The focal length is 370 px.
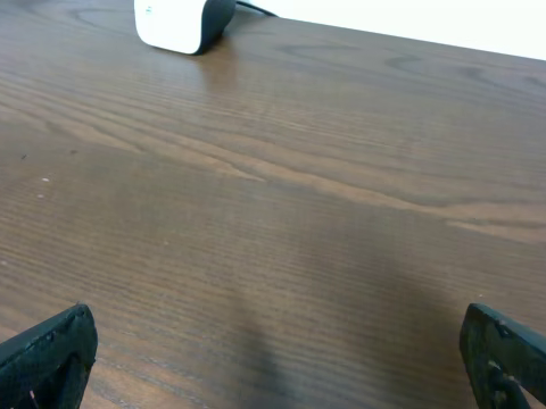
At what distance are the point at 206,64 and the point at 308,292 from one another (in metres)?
0.314

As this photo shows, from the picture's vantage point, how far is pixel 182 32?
428 millimetres

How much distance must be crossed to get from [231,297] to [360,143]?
187 millimetres

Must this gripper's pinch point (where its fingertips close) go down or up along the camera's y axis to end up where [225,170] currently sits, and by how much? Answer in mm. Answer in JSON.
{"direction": "up", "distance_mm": 61}

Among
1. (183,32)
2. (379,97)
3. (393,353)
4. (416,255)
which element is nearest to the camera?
(393,353)

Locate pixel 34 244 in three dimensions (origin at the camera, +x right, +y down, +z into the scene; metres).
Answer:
(-0.155, 0.026, 0.238)

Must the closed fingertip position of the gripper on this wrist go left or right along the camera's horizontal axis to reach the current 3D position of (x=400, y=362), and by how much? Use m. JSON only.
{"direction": "right", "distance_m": 0.068}

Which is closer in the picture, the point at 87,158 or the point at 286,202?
the point at 286,202

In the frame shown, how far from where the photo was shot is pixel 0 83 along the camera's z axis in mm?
378

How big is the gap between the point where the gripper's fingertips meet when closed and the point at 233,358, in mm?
111

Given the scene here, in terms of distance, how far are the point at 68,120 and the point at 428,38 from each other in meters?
0.474

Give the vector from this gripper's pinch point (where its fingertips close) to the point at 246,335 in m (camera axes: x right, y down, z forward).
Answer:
(-0.014, 0.038, 0.108)

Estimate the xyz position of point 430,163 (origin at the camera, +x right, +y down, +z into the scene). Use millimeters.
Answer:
(135, -36, 317)

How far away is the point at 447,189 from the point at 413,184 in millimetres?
27

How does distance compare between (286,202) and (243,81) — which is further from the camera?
(243,81)

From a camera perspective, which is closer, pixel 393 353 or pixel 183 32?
pixel 393 353

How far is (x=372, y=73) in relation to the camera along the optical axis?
430 mm

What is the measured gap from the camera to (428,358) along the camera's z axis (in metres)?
0.198

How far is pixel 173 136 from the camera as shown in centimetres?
32.7

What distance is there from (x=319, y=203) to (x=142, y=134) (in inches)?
6.68

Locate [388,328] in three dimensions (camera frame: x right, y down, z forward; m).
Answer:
(0.066, 0.071, 0.209)

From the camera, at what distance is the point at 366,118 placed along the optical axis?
36.0 cm

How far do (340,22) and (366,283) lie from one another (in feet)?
1.469

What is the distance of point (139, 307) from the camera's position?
212 millimetres

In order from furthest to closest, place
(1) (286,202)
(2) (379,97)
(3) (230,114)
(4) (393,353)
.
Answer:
1. (2) (379,97)
2. (3) (230,114)
3. (1) (286,202)
4. (4) (393,353)

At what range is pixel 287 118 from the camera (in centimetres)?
35.4

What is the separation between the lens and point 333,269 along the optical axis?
236mm
